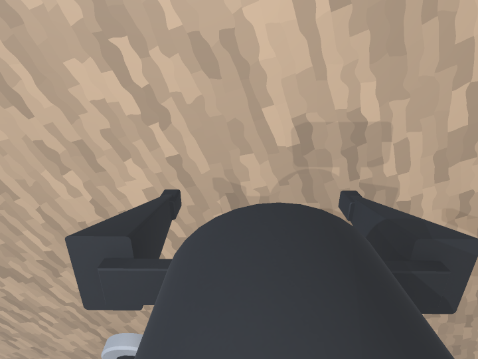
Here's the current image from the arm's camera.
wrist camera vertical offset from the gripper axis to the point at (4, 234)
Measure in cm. The TCP, moving up or down in the tool frame to center on the point at (4, 234), needs to go 8.4 centimeters down.
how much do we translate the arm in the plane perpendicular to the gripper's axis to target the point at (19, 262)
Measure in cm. Aligning the claw with the point at (19, 262) in the gripper's frame takes 25.2 centimeters left and 12.7 centimeters down.
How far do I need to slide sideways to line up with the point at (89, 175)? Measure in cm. The sideways correction needed to align the end effector with the point at (89, 175) is 13.6 centimeters left.
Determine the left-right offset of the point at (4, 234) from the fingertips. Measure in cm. In the left-right direction, the point at (4, 234) is displaced from the claw by 24.5 centimeters left.
